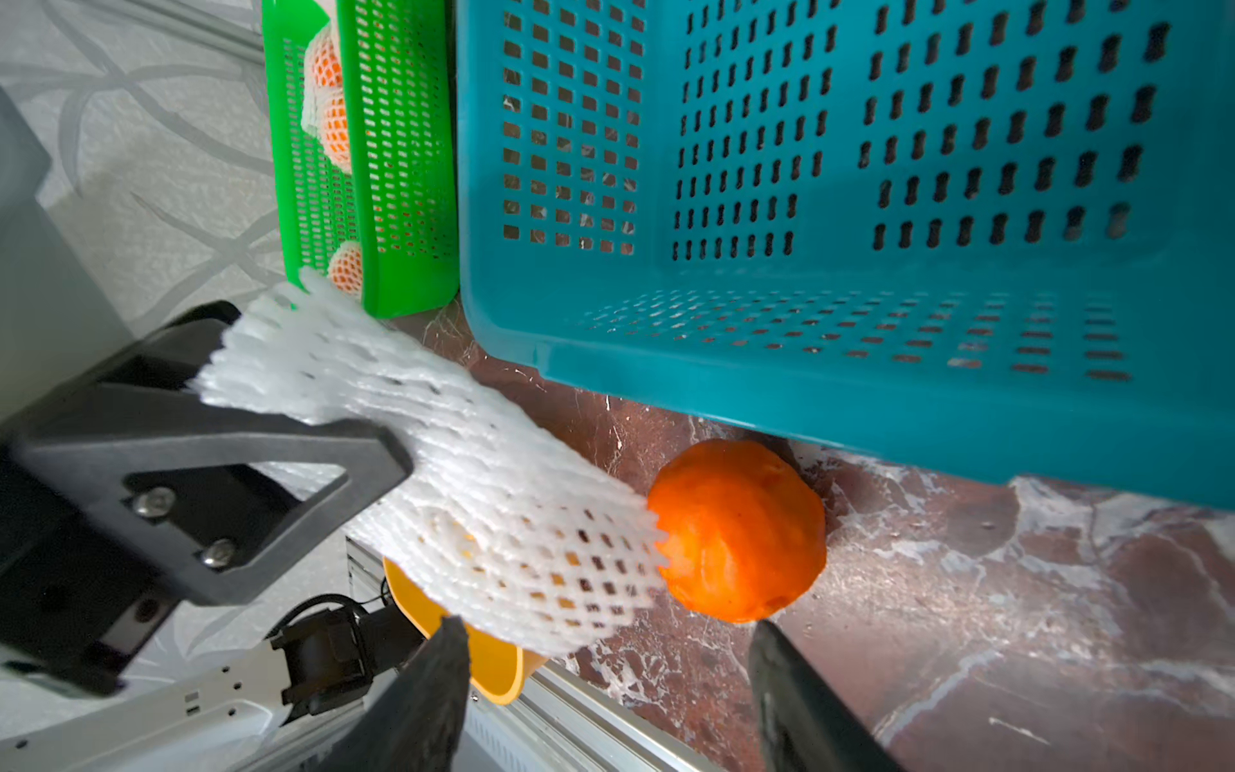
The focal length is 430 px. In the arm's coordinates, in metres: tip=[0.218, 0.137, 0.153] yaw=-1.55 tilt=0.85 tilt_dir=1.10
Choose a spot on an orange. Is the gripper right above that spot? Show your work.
Orange: at (743, 548)
Where the gripper would land: (795, 510)
Gap right in the image ≈ -0.009 m
Gap up in the image ≈ -0.011 m
Image right, in the arm's axes = (cos(yaw), sin(yaw)) = (cos(-1.55), sin(-1.55)) = (0.021, -1.000)
Image up, in the arm's axes = (-sin(yaw), cos(yaw)) = (1.000, 0.021)
Move = gap right · image right + gap up · image up = -0.009 · (0.021, -1.000) + (-0.011) · (1.000, 0.021) = (-0.011, 0.009) m
Target = tip + move = (0.218, 0.137) + (-0.011, 0.009) = (0.207, 0.146) m
Distance to move = √((-0.011)² + 0.009²) = 0.014 m
Lined up (within 0.02 m)? 0.014 < 0.02, so yes
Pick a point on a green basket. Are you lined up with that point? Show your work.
Green basket: at (388, 207)
Where the gripper would land: (795, 510)
Gap right in the image ≈ -0.300 m
Gap up in the image ≈ 0.153 m
Image right, in the arm's axes = (cos(yaw), sin(yaw)) = (cos(-1.55), sin(-1.55)) = (0.021, -1.000)
Image up, in the arm's axes = (-sin(yaw), cos(yaw)) = (1.000, 0.021)
Move = gap right · image right + gap up · image up = -0.300 · (0.021, -1.000) + 0.153 · (1.000, 0.021) = (0.147, 0.303) m
Target = tip + move = (0.218, 0.137) + (0.147, 0.303) = (0.365, 0.440) m
Distance to move = √(0.147² + 0.303²) = 0.337 m
Lined up (within 0.02 m)? 0.337 ≥ 0.02, so no
